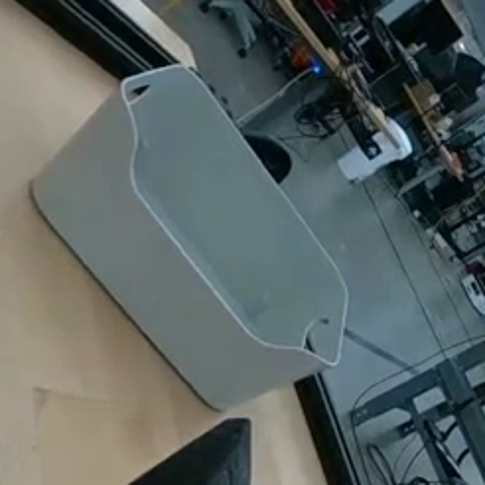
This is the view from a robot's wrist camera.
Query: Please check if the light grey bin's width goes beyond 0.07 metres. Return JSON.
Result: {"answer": true}
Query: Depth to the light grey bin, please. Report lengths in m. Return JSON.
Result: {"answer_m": 0.352}
